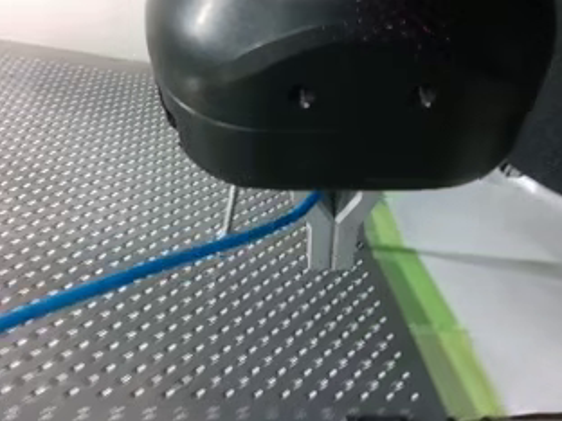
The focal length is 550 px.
The picture puts the spot at pixel column 99, row 337 at a depth of 15 inches.
Measured in 3D, the distance from the spot at pixel column 215, row 366 to the spot at pixel column 99, row 337 is 3 inches.
Of the spot at pixel column 215, row 366 and the spot at pixel column 78, row 63, nearest the camera position is the spot at pixel column 215, row 366.
Seen from the camera, the spot at pixel column 532, row 303 lies at a depth of 21 inches.
The spot at pixel column 8, row 20 is more remote from the camera than the spot at pixel column 226, row 371 by 21 inches.
The camera is separated from the spot at pixel column 546, row 378 by 18 inches.
distance from the spot at pixel column 8, row 20 to the spot at pixel column 532, row 303 is roughly 35 inches
